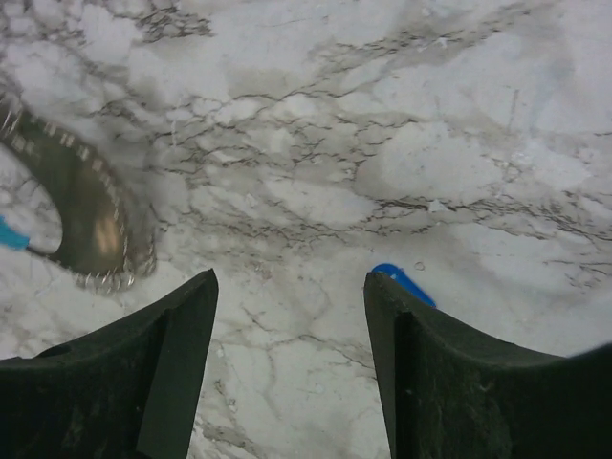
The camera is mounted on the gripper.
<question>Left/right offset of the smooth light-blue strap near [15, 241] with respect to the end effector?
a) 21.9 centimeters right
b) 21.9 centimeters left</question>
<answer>b</answer>
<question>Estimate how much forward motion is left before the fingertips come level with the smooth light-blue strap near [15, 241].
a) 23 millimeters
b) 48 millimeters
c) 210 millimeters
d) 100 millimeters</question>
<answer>d</answer>
